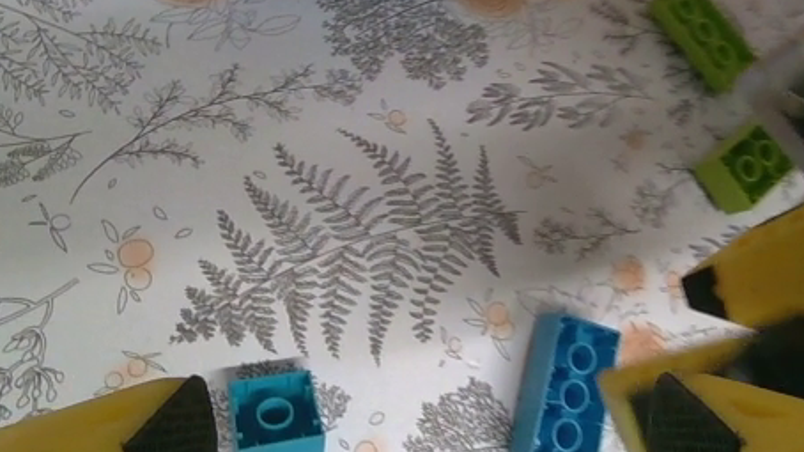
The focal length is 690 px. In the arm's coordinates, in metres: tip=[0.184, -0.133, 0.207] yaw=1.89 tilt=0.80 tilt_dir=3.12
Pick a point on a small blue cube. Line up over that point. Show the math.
Small blue cube: pixel (277, 429)
Going straight down, the gripper lands at: (271, 378)
Error right in the image ≈ 0.001 m
Error up in the image ≈ -0.017 m
Image right, in the arm's axes = (cos(yaw), sin(yaw)) = (cos(1.89), sin(1.89)) = (-0.314, 0.949)
Image up, in the arm's axes = (-sin(yaw), cos(yaw)) = (-0.949, -0.314)
Move = error right × image right + error up × image up = 0.001 × (-0.314, 0.949) + (-0.017) × (-0.949, -0.314) = (0.016, 0.006) m
Goal = tip + move = (0.184, -0.133) + (0.016, 0.006) = (0.200, -0.127) m
Length of the move = √(0.016² + 0.006²) = 0.017 m
Lined up before the move (within 0.02 m)? 0.017 < 0.02, so yes
